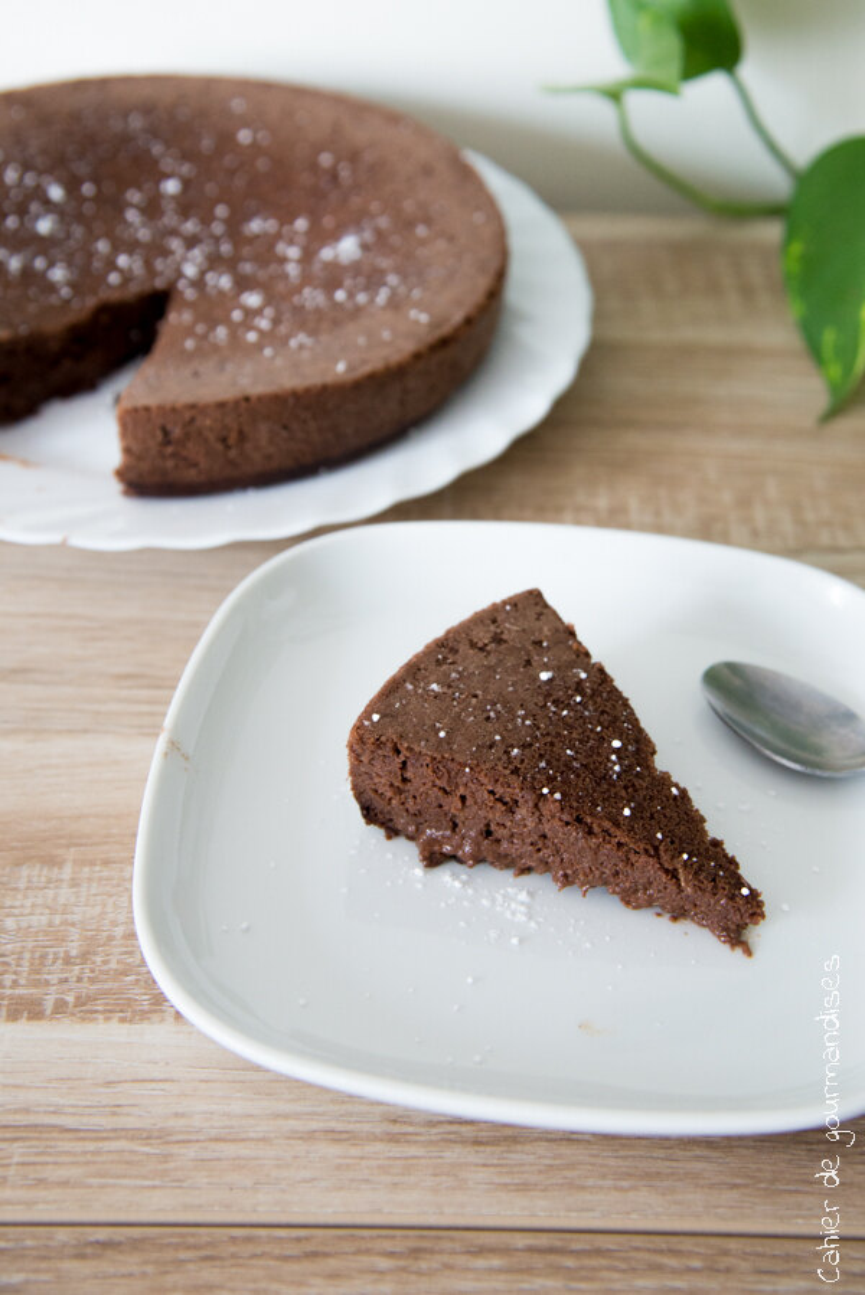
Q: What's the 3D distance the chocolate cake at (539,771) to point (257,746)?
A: ~74 mm
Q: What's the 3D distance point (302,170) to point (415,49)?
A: ~67 mm
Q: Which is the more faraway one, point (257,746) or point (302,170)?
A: Point (302,170)
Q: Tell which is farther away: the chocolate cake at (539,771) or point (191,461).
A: Point (191,461)
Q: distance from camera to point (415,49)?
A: ~607 mm
